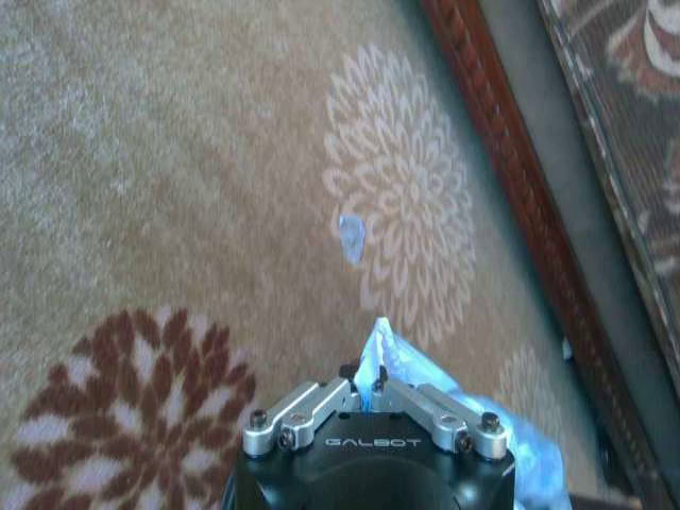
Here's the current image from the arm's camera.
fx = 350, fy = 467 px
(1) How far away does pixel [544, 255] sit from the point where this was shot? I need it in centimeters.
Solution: That's 76.7 centimeters.
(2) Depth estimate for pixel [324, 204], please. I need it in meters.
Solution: 0.503 meters or so.
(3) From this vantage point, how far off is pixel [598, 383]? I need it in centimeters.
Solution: About 89.9 centimeters.
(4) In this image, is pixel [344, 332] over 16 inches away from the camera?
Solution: Yes.
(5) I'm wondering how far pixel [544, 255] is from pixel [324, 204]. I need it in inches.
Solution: Roughly 21.5 inches in a straight line.
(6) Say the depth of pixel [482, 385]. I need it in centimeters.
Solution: 72.1 centimeters or so.
